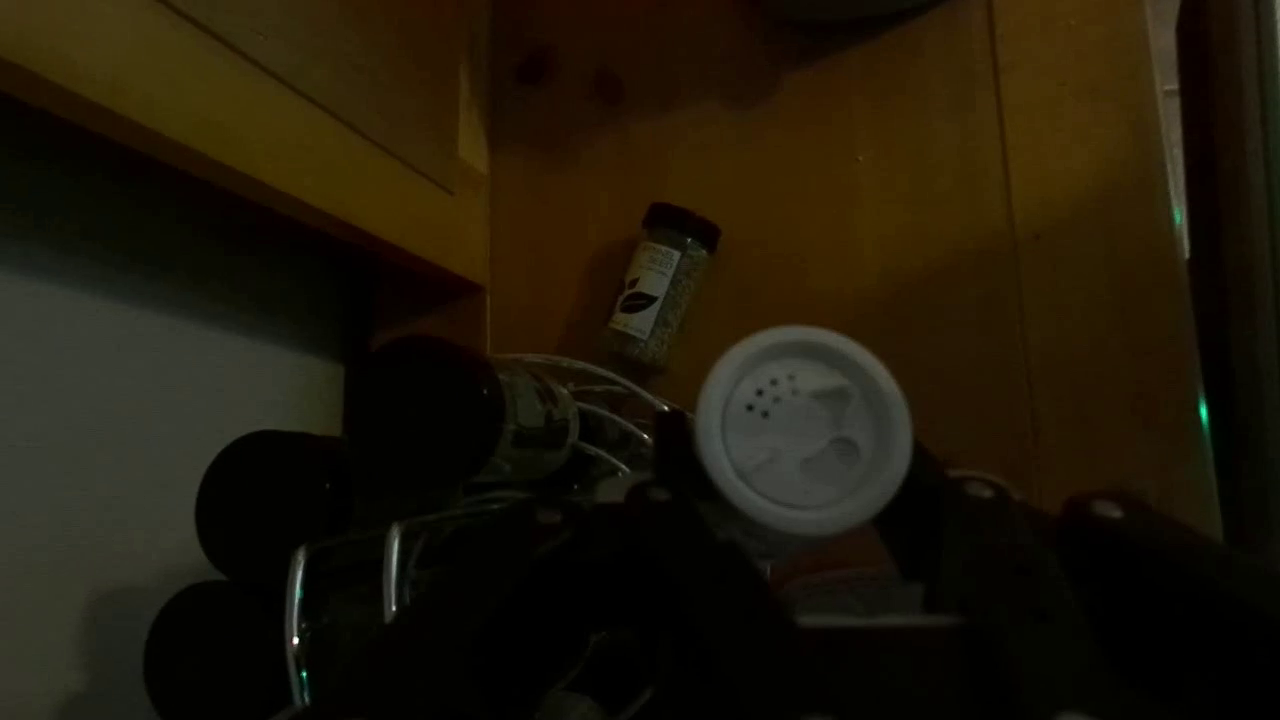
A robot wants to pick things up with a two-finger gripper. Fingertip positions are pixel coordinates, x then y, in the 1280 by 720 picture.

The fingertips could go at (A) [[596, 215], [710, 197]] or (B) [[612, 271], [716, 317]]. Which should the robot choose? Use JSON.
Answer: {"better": "B", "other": "slips"}

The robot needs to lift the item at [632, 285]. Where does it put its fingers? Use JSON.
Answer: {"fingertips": [[616, 278], [710, 309]]}

